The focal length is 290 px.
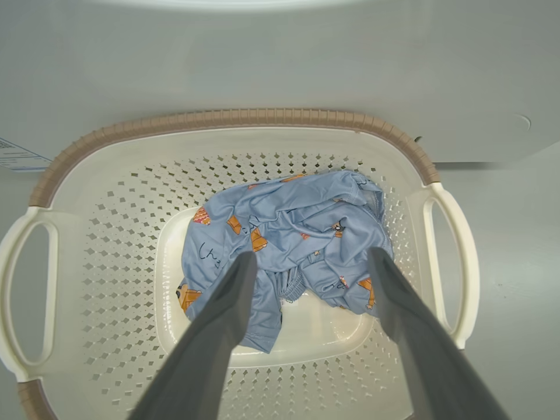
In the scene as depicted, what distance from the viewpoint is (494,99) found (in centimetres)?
18.0

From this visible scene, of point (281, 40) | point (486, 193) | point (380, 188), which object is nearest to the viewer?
point (281, 40)

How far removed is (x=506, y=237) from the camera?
324mm

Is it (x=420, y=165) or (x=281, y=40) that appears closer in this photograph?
(x=281, y=40)

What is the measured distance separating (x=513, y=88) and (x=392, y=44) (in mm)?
103

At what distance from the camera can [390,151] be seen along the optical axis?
8.08 inches

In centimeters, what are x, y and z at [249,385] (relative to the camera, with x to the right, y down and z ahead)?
(-2.8, 16.5, 27.4)

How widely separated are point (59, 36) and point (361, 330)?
1.071 ft

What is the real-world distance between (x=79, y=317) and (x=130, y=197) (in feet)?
0.337

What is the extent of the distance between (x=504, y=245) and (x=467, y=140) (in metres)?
0.162

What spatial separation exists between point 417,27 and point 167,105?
15.4cm

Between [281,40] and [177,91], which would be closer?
[281,40]

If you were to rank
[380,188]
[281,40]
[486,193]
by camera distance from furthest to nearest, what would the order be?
[486,193]
[380,188]
[281,40]

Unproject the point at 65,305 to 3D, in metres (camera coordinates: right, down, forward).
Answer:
(-0.156, 0.070, 0.220)

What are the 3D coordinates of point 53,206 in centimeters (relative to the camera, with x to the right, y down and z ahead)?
(-15.5, -0.3, 20.6)

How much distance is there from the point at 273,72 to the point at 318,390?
256 millimetres

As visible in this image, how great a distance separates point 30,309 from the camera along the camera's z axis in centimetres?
34.4

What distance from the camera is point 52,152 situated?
263 millimetres

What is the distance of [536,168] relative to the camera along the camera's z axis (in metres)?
0.339

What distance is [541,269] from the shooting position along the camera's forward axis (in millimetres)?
316

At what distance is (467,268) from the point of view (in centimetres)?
16.5

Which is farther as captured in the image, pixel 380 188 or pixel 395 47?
pixel 380 188

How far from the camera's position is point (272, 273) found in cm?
29.1
